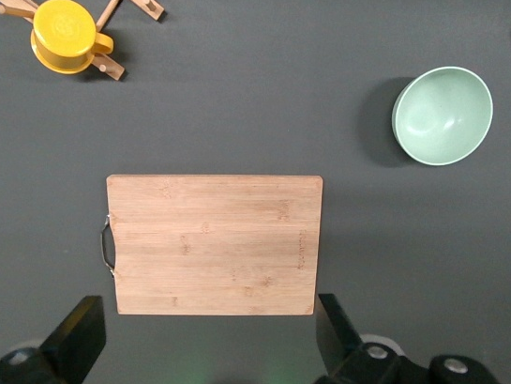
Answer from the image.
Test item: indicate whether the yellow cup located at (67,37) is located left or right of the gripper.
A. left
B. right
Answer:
A
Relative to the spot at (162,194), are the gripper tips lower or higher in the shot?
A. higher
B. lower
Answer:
B
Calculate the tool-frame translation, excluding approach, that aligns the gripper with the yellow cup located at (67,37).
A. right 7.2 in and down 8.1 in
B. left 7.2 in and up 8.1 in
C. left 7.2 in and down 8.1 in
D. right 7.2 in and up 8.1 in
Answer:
B
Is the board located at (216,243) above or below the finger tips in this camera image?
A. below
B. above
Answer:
B
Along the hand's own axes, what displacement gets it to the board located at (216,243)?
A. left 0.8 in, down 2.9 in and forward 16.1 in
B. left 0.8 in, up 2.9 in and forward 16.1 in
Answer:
A
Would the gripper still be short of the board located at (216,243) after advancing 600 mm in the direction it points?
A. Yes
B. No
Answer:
B
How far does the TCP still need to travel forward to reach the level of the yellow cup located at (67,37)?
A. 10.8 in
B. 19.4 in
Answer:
A
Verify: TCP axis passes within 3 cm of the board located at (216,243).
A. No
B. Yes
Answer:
A
